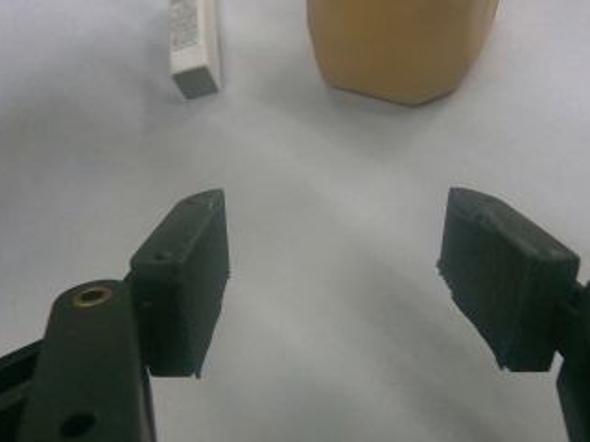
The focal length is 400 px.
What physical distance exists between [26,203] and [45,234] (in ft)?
0.079

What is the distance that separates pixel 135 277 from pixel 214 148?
4.62 inches

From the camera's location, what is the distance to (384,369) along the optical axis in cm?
12.4

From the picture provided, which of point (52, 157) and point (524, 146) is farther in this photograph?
point (52, 157)

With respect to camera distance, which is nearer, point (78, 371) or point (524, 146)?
point (78, 371)

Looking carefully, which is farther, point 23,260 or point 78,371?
point 23,260

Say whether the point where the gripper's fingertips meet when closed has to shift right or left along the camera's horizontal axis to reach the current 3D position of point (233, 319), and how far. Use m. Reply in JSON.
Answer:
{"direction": "left", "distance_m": 0.034}

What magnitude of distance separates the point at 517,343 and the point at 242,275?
0.097 m

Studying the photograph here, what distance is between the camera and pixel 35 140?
208 millimetres

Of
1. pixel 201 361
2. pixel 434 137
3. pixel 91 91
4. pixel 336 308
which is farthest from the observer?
pixel 91 91

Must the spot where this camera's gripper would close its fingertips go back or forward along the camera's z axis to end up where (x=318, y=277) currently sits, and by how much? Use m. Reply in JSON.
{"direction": "forward", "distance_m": 0.030}

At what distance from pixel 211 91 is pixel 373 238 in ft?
0.357

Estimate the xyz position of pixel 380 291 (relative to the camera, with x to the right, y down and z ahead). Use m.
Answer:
(0.029, 0.024, 0.135)

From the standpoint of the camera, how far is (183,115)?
19.5cm

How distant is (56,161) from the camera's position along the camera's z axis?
19.8cm

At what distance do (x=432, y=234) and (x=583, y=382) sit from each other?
0.080m

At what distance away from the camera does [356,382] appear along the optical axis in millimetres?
124

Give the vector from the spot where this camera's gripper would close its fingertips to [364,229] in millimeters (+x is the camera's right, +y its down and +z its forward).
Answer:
(13, -3, 35)

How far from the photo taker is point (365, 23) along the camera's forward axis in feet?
0.441

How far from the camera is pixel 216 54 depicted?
20.0 centimetres

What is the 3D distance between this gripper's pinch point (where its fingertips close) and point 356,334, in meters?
0.036

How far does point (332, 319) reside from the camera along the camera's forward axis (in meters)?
0.134

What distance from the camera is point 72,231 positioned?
0.176m

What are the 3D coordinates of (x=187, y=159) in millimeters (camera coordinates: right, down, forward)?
(-48, -28, 181)

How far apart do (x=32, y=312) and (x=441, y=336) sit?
0.154 meters

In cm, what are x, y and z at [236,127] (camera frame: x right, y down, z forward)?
(-2.6, -4.2, 18.4)

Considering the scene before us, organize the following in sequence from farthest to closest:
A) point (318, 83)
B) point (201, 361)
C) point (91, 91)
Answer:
point (91, 91), point (318, 83), point (201, 361)
